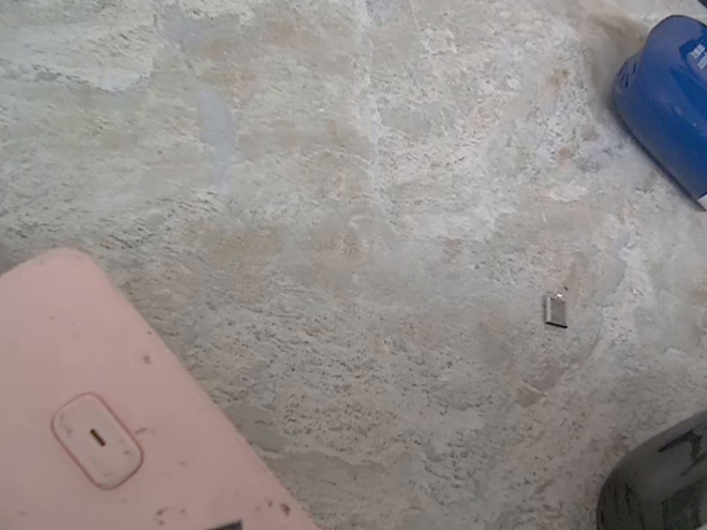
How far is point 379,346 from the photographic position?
212 mm

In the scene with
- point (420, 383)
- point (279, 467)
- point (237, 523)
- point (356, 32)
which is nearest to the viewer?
point (237, 523)

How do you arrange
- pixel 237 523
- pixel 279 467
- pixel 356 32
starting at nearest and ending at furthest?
pixel 237 523, pixel 279 467, pixel 356 32

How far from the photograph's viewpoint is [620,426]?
0.22 metres

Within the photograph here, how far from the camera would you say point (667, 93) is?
26.1 centimetres

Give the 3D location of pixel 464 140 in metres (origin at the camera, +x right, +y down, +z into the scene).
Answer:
(0.040, -0.041, 0.255)

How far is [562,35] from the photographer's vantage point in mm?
294

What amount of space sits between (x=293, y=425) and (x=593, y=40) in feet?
0.67

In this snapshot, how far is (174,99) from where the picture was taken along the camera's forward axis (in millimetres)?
227

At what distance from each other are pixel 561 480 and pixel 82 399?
0.13m

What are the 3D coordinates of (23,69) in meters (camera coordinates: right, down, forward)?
(-0.090, -0.051, 0.216)

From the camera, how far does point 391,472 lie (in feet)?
0.65

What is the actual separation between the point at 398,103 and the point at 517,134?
1.85 inches

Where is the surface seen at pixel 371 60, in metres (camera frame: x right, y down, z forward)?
(0.008, -0.067, 0.258)

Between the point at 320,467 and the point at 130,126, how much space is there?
0.11m

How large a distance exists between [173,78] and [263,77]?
28 mm

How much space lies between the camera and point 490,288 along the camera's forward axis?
0.23 metres

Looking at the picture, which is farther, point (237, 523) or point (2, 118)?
point (2, 118)

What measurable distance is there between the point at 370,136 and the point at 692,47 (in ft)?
0.43

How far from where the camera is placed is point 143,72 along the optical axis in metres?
0.23

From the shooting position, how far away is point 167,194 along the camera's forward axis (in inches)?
8.40

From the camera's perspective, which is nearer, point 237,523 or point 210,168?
point 237,523

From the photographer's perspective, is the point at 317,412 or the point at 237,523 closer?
the point at 237,523
